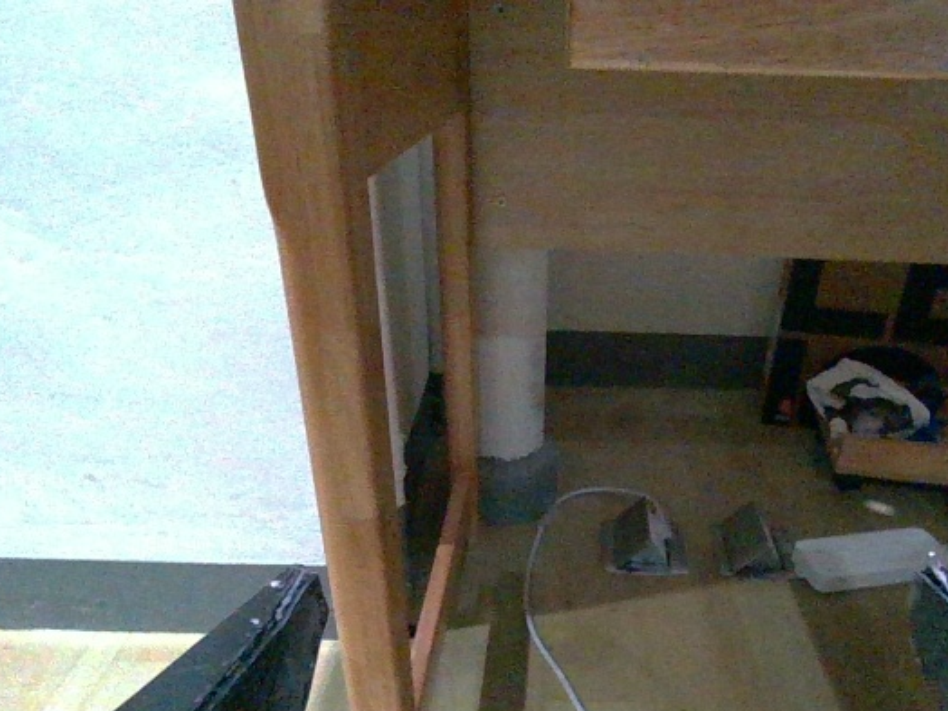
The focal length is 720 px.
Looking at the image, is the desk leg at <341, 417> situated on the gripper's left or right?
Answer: left
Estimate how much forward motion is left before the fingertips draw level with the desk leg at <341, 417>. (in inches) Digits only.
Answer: 9.2
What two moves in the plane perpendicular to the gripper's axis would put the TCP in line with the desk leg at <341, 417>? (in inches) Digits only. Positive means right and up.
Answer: [-4.4, -3.7]
